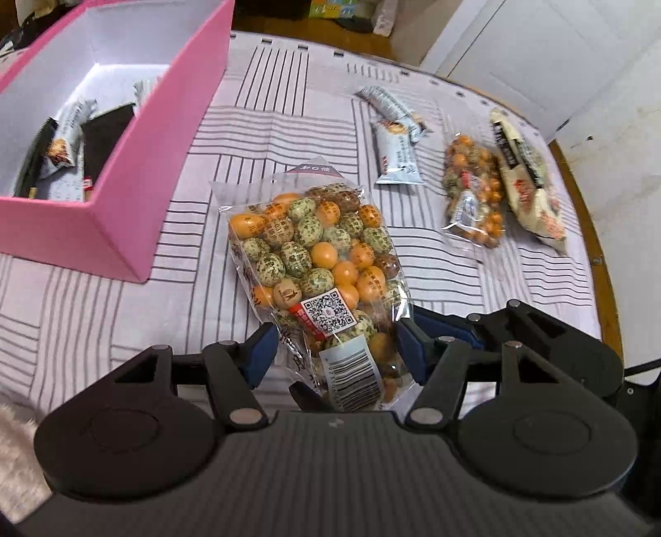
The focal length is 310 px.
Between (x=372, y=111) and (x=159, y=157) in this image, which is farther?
(x=372, y=111)

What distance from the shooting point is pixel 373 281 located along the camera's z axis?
16.3cm

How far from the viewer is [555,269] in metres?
0.344

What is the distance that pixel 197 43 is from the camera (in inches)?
7.17

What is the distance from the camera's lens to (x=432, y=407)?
62 mm

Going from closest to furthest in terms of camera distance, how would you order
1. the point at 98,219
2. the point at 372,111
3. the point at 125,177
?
the point at 98,219
the point at 125,177
the point at 372,111

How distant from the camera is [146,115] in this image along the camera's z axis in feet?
0.461

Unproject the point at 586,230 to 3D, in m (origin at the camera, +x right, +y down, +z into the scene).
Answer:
(1.372, -0.131, 1.255)

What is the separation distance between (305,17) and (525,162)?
4.986ft

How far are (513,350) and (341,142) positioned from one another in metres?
0.279

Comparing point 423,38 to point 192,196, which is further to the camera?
point 423,38

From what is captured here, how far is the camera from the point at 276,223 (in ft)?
0.555

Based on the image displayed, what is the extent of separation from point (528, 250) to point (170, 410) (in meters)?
0.403

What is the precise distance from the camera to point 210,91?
0.275 m

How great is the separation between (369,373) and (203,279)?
14.2 cm

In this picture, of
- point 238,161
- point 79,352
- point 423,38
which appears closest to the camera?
point 79,352

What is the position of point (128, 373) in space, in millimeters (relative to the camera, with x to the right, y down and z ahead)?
(-59, 34, 70)

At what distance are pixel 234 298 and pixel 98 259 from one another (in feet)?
0.341

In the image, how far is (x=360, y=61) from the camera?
16.14 inches

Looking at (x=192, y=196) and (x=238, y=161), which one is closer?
(x=192, y=196)

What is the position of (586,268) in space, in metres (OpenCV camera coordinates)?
(0.423, 0.023, 0.389)

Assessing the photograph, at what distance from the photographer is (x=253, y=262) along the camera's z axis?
157 mm

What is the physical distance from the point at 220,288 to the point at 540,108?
5.847ft
